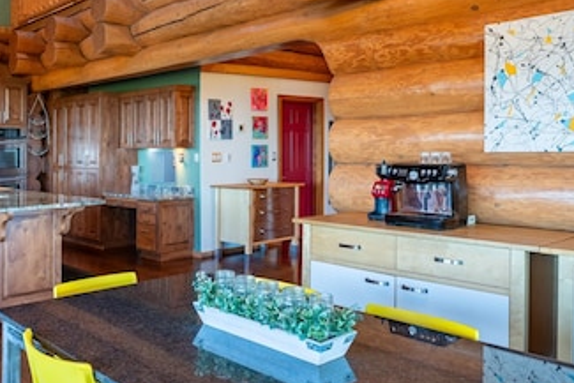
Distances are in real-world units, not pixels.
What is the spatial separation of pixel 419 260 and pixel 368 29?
170 centimetres

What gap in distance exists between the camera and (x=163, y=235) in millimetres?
6934

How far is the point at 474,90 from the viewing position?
12.4ft

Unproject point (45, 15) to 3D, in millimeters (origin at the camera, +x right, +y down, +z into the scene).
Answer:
(-3354, -2450, 7432)

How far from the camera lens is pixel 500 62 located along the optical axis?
361 centimetres

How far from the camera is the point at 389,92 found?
412 centimetres

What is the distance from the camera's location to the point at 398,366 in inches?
67.2

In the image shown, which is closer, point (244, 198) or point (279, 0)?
point (279, 0)

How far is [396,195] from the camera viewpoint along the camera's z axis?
12.6 ft

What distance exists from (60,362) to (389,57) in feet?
10.5

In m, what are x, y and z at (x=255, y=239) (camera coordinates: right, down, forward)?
(-0.43, 0.60, 7.32)

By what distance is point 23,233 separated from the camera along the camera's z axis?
4.62 meters

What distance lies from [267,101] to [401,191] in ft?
15.1

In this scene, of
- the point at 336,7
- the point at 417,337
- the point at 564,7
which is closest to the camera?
the point at 417,337

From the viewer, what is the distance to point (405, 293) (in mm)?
3483

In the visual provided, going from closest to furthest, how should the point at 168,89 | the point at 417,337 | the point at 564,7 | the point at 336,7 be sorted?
1. the point at 417,337
2. the point at 564,7
3. the point at 336,7
4. the point at 168,89

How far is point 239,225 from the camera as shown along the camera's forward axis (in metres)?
7.33

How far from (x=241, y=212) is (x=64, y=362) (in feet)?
19.0

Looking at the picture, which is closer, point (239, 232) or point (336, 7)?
point (336, 7)

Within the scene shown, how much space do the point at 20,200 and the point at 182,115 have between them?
8.88ft

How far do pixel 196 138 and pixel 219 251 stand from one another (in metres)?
1.51

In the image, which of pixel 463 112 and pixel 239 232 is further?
pixel 239 232

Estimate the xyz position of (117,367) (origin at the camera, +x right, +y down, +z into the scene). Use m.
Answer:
(-0.48, 0.49, 1.57)
